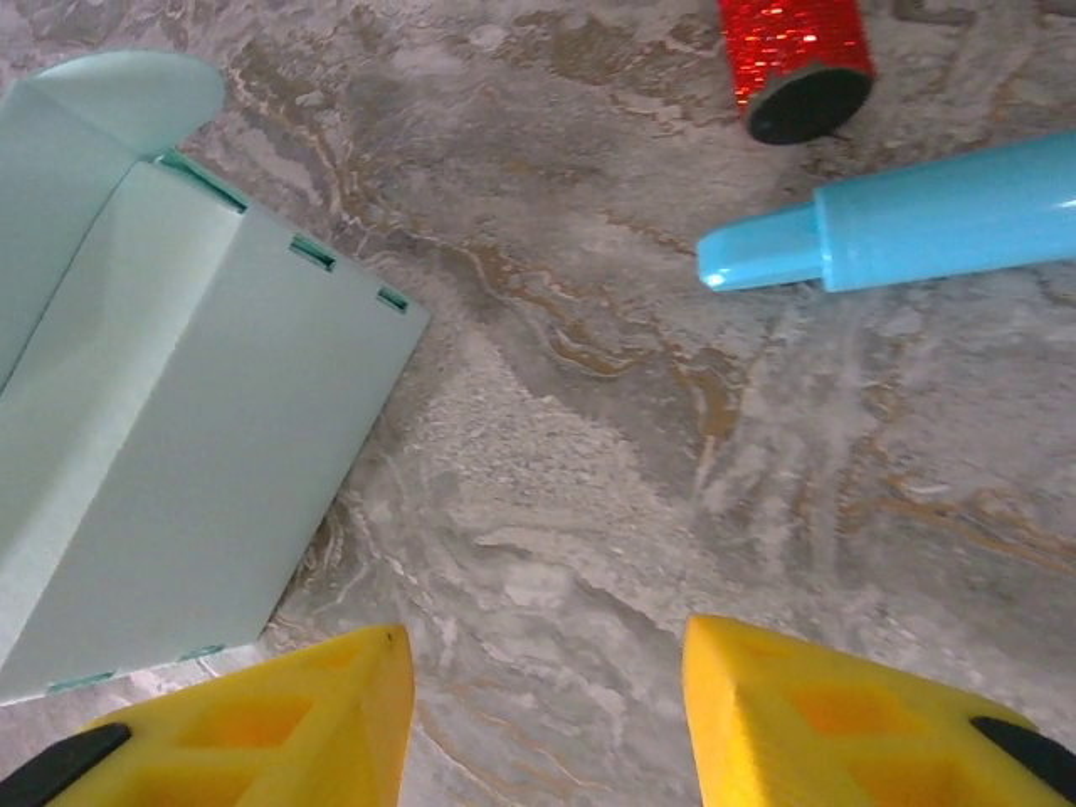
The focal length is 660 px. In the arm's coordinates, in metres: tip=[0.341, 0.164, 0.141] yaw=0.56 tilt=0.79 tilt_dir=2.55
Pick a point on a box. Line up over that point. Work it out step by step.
Box: pixel (185, 421)
Where the gripper would land: (695, 611)
Error right in the image ≈ -0.120 m
Error up in the image ≈ 0.054 m
Image right, in the arm's axes = (cos(yaw), sin(yaw)) = (cos(0.56), sin(0.56)) = (0.847, 0.531)
Image up, in the arm's axes = (-sin(yaw), cos(yaw)) = (-0.531, 0.847)
Move = error right * image right + error up * image up = -0.120 * (0.847, 0.531) + 0.054 * (-0.531, 0.847) = (-0.130, -0.018) m
New position = tip + move = (0.341, 0.164) + (-0.130, -0.018) = (0.211, 0.146) m
Length of the move = sqrt((-0.130)^2 + (-0.018)^2) = 0.131 m
Lined up before moving (within 0.02 m)? 0.131 >= 0.02, so no
